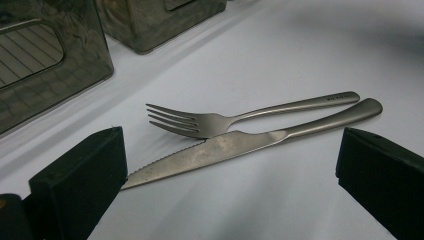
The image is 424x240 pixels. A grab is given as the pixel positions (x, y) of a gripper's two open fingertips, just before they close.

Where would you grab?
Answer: [[174, 152], [177, 102]]

